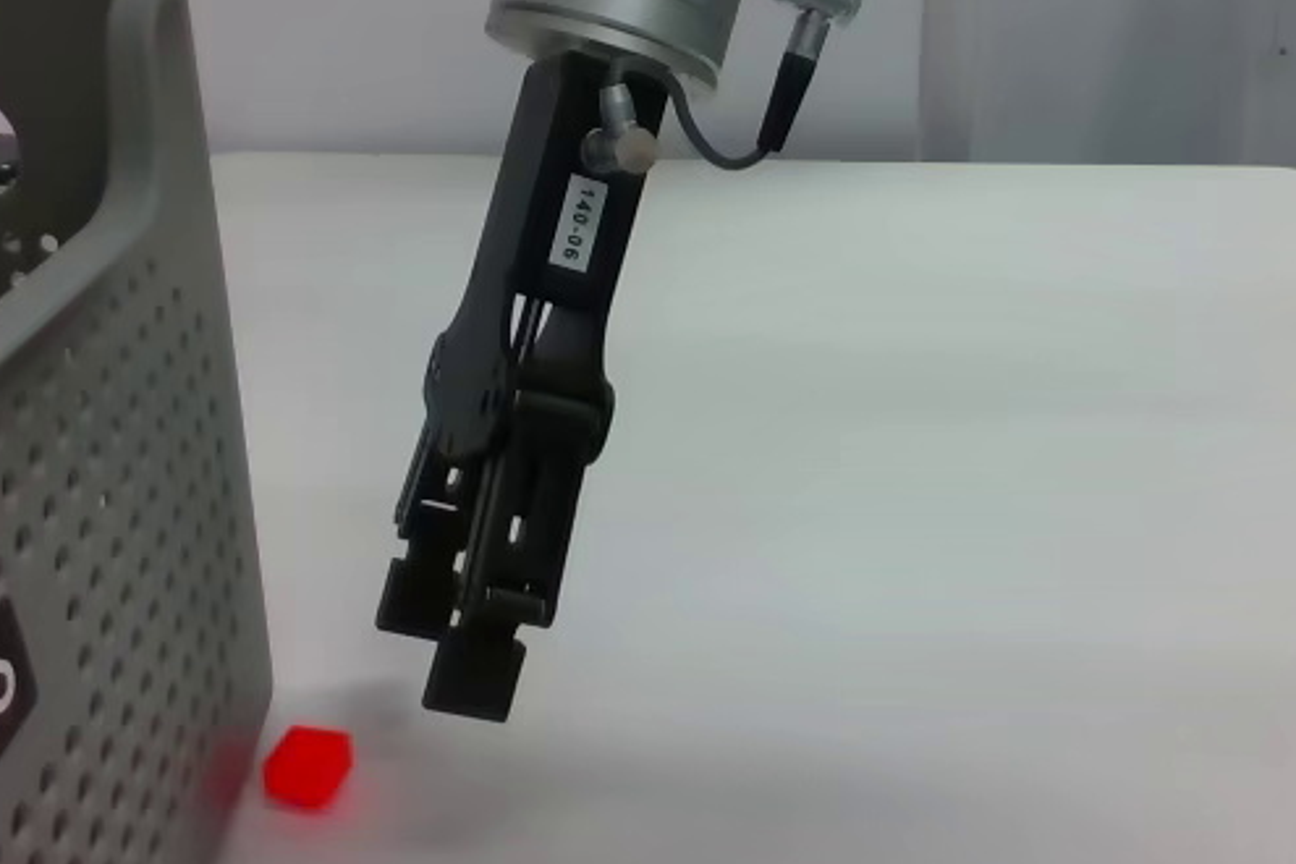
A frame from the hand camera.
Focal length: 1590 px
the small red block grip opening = 2.1 cm
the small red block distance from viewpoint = 38.0 cm
